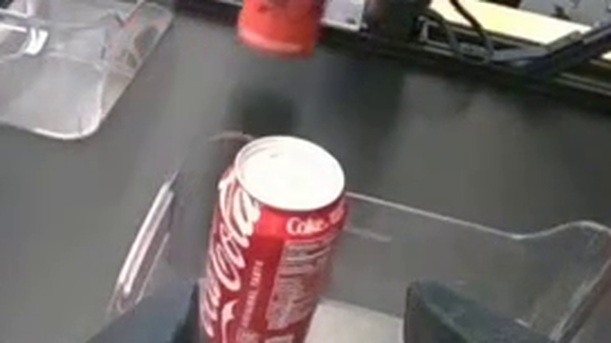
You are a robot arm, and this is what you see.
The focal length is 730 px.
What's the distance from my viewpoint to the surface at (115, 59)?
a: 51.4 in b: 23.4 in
b
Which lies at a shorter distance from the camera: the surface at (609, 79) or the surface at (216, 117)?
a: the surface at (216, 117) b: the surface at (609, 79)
a
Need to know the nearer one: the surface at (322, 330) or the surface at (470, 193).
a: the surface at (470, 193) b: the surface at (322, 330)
b
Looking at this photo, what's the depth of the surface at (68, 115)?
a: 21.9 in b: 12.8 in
a
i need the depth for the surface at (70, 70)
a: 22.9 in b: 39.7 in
a
